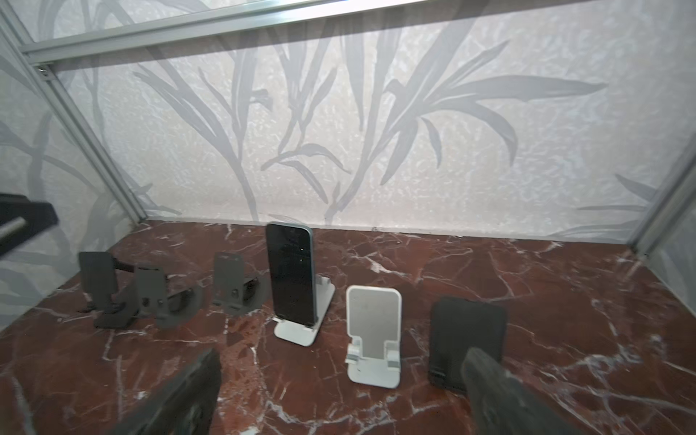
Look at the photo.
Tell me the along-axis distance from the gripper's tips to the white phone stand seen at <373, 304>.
I'd say 16.2 centimeters.
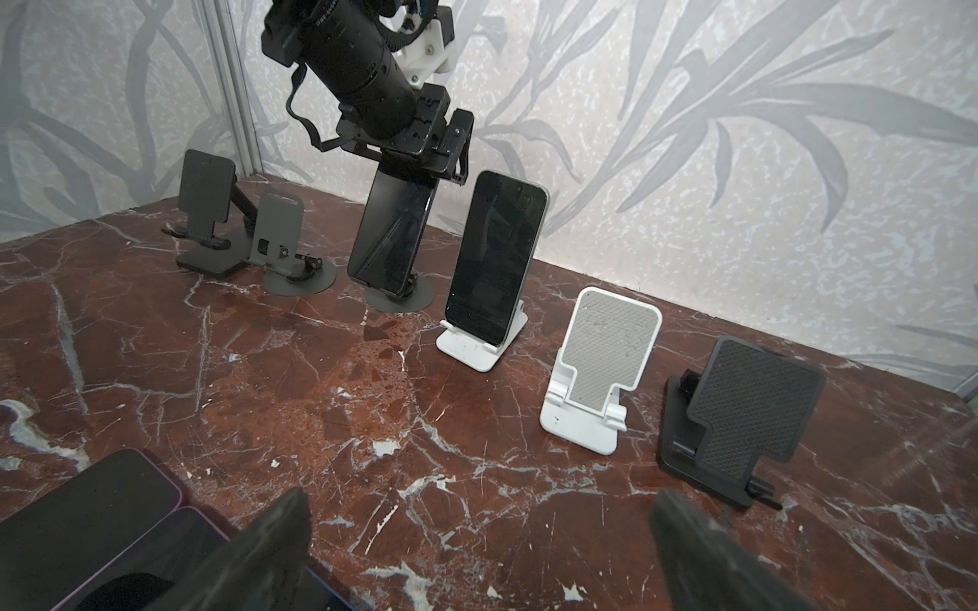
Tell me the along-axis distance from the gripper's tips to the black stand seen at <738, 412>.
I'd say 13.6 centimeters.
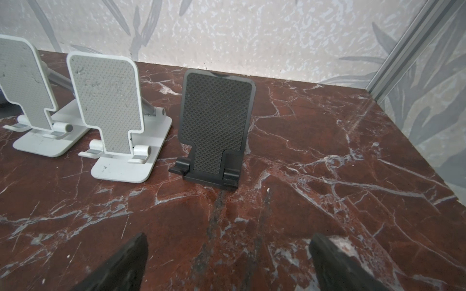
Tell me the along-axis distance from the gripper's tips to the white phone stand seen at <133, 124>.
I'd say 10.1 centimeters.
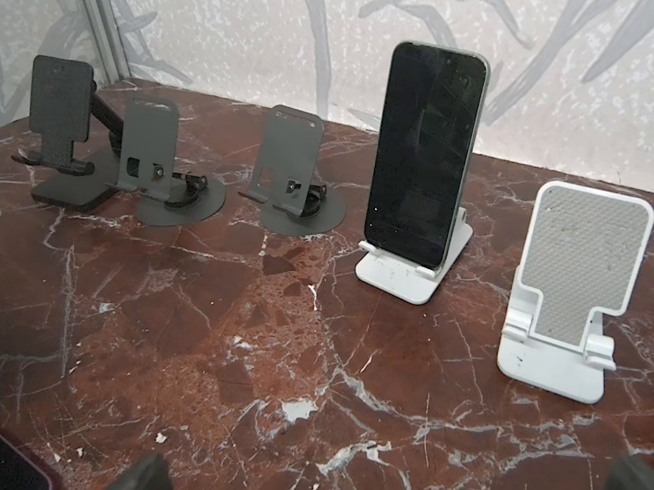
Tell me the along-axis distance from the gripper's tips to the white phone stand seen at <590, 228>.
I'd say 17.6 centimeters.
